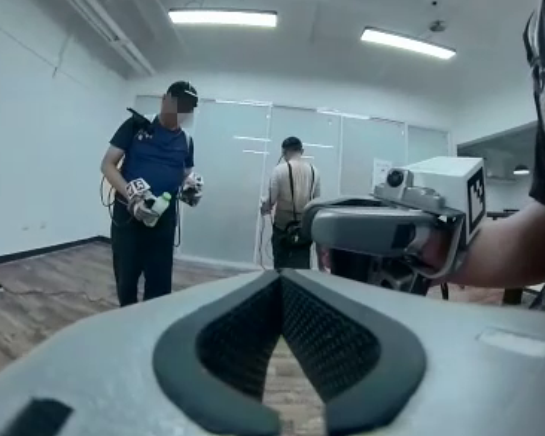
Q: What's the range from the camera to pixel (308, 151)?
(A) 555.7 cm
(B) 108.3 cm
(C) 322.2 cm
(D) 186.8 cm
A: (C) 322.2 cm
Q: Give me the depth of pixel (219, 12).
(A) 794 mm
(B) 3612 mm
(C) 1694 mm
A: (C) 1694 mm
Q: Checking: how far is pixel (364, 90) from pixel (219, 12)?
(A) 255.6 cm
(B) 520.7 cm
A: (A) 255.6 cm
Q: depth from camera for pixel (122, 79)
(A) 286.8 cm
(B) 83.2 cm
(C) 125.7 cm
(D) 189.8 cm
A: (A) 286.8 cm
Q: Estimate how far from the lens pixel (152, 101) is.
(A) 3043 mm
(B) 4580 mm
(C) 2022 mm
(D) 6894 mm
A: (A) 3043 mm
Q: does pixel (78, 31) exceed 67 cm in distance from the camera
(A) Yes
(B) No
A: (A) Yes
